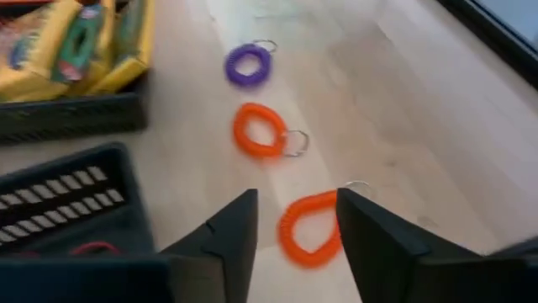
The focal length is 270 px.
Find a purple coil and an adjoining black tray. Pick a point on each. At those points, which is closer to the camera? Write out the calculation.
Purple coil: at (245, 80), depth ≈ 25.2 cm
Adjoining black tray: at (65, 118), depth ≈ 18.3 cm
Depths: 18.3 < 25.2
Closer: adjoining black tray
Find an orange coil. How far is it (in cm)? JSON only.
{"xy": [313, 203], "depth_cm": 19.6}
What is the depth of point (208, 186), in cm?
20.0
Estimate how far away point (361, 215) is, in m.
0.082
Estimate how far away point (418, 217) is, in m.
0.198
